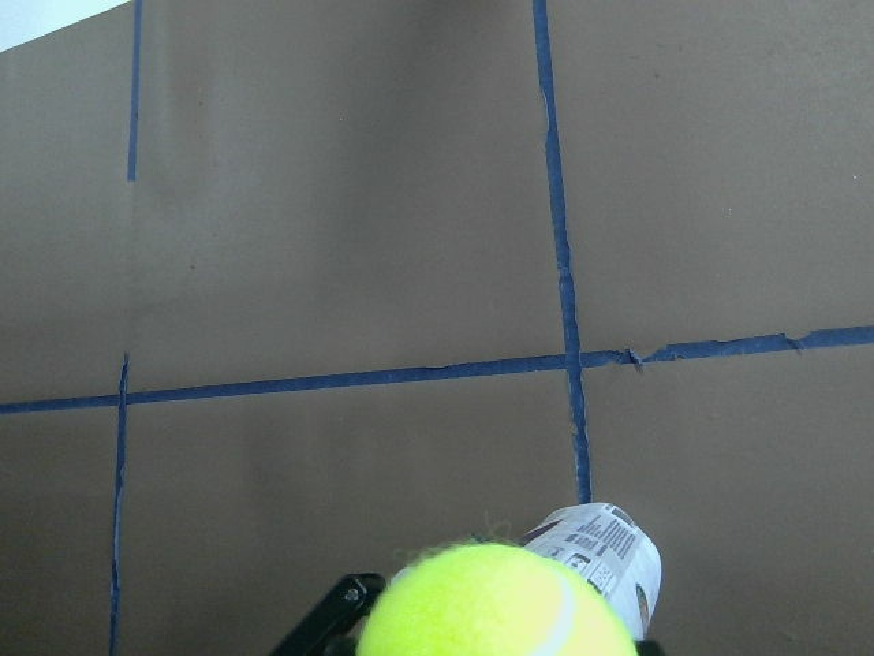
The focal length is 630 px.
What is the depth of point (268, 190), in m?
0.536
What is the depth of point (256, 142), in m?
0.548
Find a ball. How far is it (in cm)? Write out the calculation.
Location: (474, 600)
Endpoints: (377, 599), (602, 599)
Size in the image = 602 - 377 = 225 px
Physical size ≈ 5.7 cm
Distance = focal length × physical size / size in the image = 630 × 5.7 / 225 = 16.0 cm
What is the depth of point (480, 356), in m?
0.443
